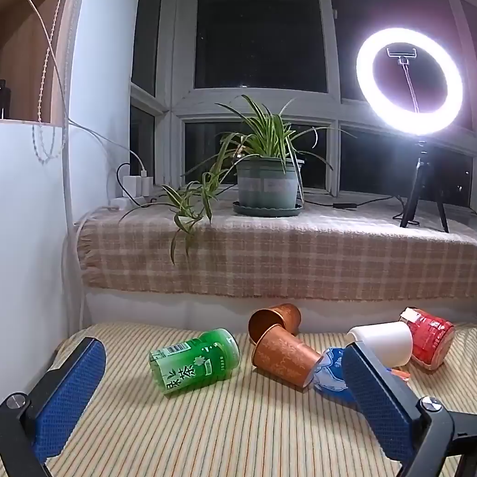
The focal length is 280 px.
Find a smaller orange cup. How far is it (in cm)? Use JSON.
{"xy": [285, 316], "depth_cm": 44.1}
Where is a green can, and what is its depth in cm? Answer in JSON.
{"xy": [205, 360], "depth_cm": 36.1}
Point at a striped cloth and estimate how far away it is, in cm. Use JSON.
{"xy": [290, 468], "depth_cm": 23.5}
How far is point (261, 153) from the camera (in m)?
0.535
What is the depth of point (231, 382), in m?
0.381
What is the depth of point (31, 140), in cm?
36.4
